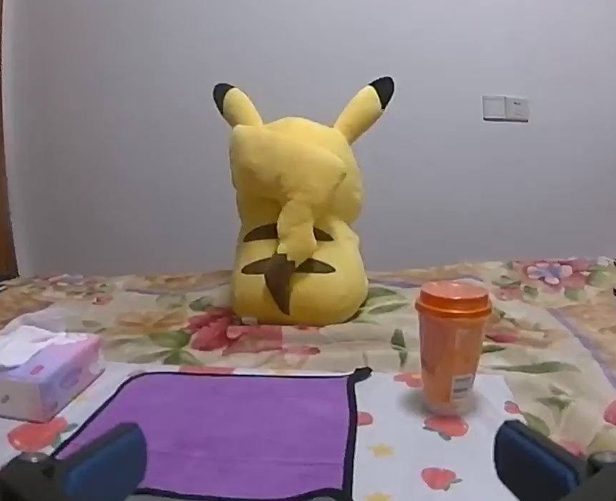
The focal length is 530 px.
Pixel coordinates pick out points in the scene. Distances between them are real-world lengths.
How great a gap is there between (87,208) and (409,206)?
124.9cm

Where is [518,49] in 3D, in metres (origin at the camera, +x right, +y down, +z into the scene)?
(0.750, -0.746, 1.715)

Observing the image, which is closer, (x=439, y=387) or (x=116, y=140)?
(x=439, y=387)

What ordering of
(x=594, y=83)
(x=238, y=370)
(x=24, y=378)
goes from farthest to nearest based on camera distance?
(x=594, y=83) > (x=238, y=370) > (x=24, y=378)

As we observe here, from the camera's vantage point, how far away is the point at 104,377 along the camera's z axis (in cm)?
66.0

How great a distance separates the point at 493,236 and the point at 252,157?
4.179 feet

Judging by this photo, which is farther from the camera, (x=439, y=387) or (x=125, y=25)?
(x=125, y=25)

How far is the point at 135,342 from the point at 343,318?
0.359m

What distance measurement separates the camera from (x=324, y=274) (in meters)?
0.877

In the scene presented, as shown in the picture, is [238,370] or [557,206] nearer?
[238,370]

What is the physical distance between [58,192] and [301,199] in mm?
1532

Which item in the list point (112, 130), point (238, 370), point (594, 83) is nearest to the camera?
point (238, 370)

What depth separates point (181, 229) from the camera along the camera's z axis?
1.959 meters

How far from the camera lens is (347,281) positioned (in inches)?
35.46

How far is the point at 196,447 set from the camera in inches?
19.05

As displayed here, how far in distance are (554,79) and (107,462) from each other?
6.528 ft

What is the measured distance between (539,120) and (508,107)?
12.8 cm

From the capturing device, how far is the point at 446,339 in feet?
1.717

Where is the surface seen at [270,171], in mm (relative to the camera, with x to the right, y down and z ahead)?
(-59, -128, 842)

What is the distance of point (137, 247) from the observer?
199.2 cm

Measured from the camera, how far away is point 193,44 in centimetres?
182.0

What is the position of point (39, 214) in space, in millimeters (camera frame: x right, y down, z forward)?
(-1120, -173, 2003)

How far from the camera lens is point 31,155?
195.5 centimetres
